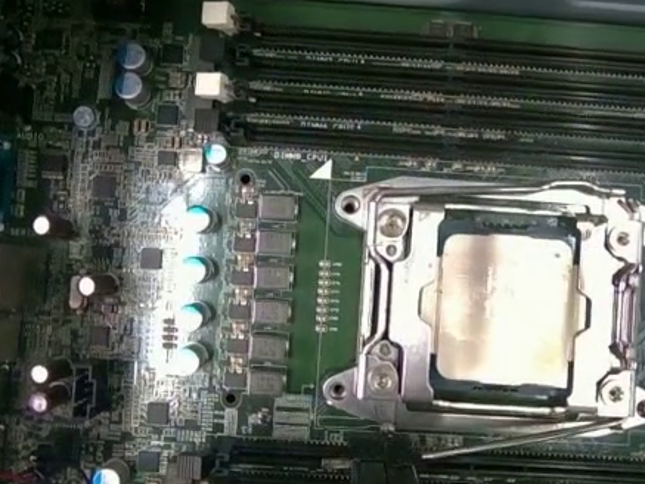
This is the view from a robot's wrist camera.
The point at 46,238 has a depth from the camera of 0.180 metres.
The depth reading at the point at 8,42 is 0.181 metres.
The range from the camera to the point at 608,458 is 0.176 metres.
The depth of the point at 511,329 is 0.171 metres.
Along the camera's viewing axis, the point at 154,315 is 0.181 metres out.
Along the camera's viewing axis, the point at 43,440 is 0.180 metres out.
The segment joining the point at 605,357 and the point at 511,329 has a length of 0.031 metres.
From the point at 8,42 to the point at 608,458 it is 0.225 metres.
